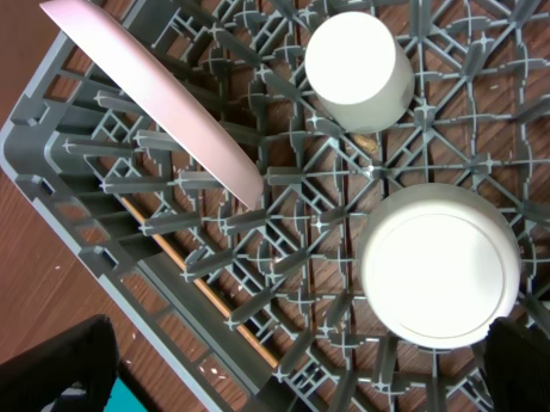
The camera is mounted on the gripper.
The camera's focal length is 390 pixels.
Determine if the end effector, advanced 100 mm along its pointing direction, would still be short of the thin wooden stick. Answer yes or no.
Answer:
Yes.
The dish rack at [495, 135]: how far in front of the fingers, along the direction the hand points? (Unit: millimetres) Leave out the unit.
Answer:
241
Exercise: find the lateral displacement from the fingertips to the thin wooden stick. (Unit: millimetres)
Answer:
left: 139
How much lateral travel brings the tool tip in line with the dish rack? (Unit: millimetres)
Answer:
right: 161
